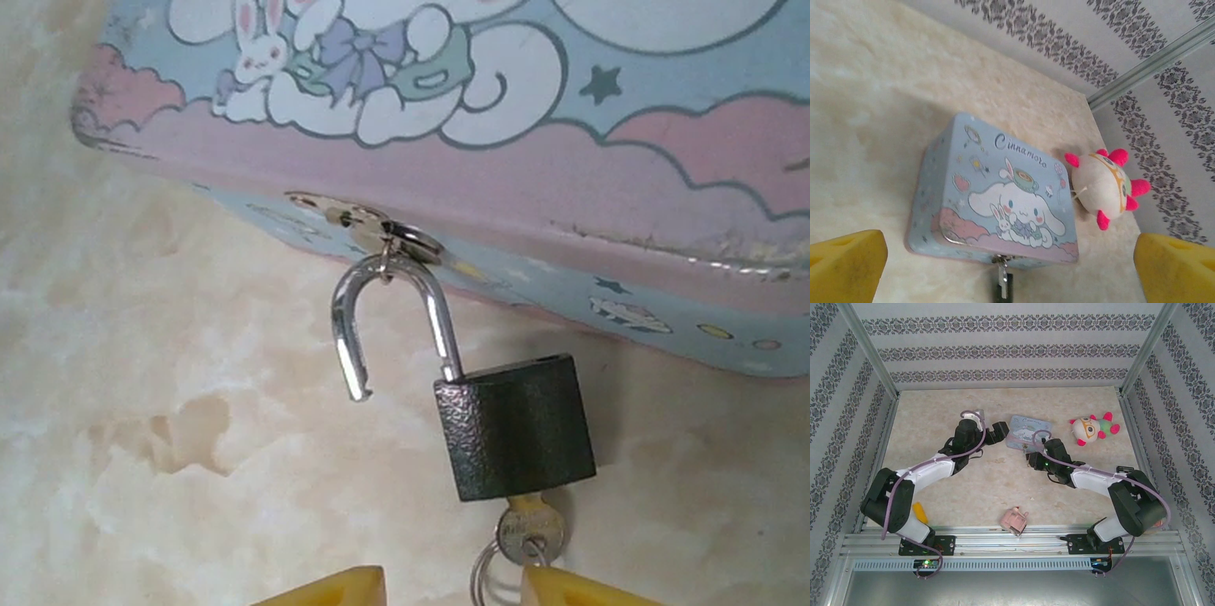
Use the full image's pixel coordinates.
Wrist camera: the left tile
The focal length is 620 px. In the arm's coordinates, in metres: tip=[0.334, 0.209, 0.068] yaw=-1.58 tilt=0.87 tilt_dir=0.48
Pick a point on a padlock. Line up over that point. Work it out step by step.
Padlock: pixel (513, 429)
Where the gripper would land: (573, 580)
Error right in the picture ≈ -0.003 m
Error up in the picture ≈ 0.031 m
Picture right, in the arm's axes = (cos(yaw), sin(yaw)) = (cos(-1.58), sin(-1.58)) = (-0.009, -1.000)
Picture up, in the arm's axes = (-sin(yaw), cos(yaw)) = (1.000, -0.009)
Move = error right × picture right + error up × picture up = -0.003 × (-0.009, -1.000) + 0.031 × (1.000, -0.009) = (0.031, 0.003) m
New position = tip + move = (0.334, 0.209) + (0.031, 0.003) = (0.365, 0.212) m
Distance to move = √(0.031² + 0.003²) = 0.031 m
Lined up before moving (within 0.02 m)? 0.031 ≥ 0.02, so no
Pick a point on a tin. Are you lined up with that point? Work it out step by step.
Tin: pixel (703, 217)
Where the gripper would land: (573, 580)
Error right in the picture ≈ 0.043 m
Error up in the picture ≈ 0.043 m
Picture right, in the arm's axes = (cos(yaw), sin(yaw)) = (cos(-1.58), sin(-1.58)) = (-0.009, -1.000)
Picture up, in the arm's axes = (-sin(yaw), cos(yaw)) = (1.000, -0.009)
Move = error right × picture right + error up × picture up = 0.043 × (-0.009, -1.000) + 0.043 × (1.000, -0.009) = (0.043, -0.043) m
New position = tip + move = (0.334, 0.209) + (0.043, -0.043) = (0.377, 0.166) m
Distance to move = √(0.043² + (-0.043)²) = 0.061 m
Lined up (within 0.02 m)? 0.061 ≥ 0.02, so no
